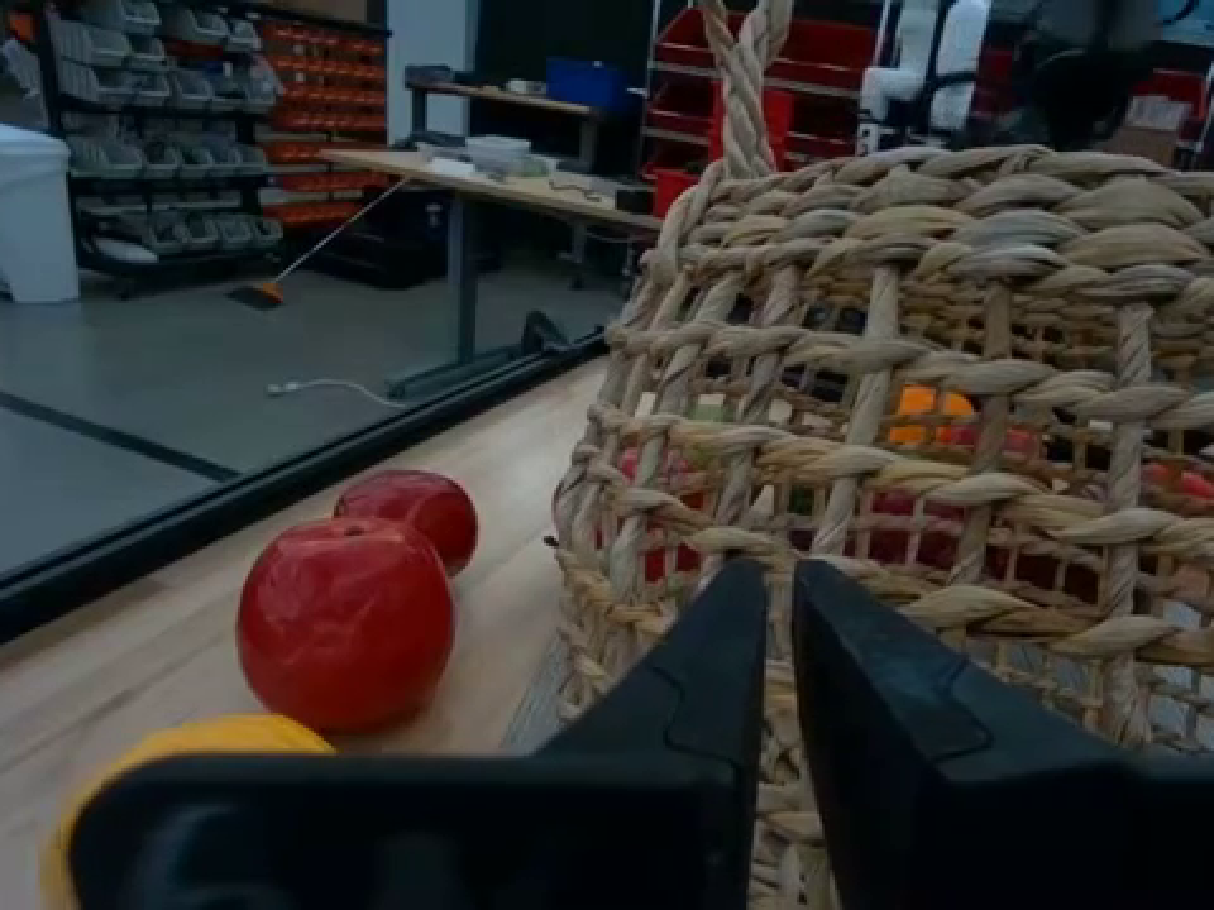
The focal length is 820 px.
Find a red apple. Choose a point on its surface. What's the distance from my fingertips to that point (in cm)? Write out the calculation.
Where the fingertips would meet: pixel (790, 603), depth ≈ 11.0 cm
Red apple: pixel (345, 620), depth ≈ 28.4 cm
Ahead = object depth − fingertip depth = 28.4 − 11.0 = 17.4 cm
Right of the fingertips ≈ -13.9 cm
Down from the fingertips ≈ 3.7 cm
Total distance = √(ahead² + right² + down²) = √(17.4² + (-13.9)² + 3.7²) = 22.6 cm
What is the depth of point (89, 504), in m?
1.797
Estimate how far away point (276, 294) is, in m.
3.384
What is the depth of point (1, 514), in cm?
171.8
